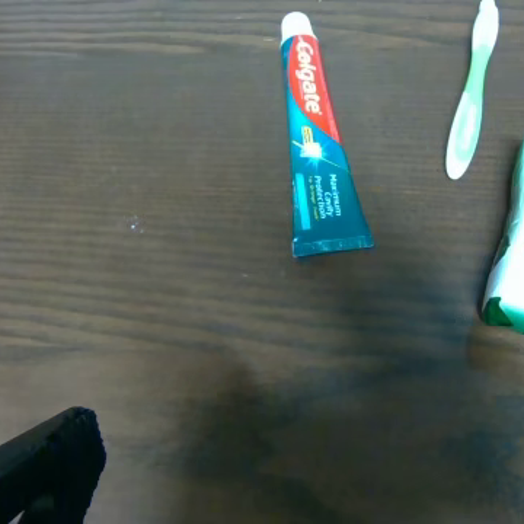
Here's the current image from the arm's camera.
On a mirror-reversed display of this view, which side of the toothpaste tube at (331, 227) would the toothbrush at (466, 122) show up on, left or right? Left
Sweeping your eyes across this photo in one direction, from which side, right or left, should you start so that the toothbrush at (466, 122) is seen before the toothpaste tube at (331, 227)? Right
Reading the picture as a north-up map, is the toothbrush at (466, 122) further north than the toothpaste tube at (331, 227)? Yes
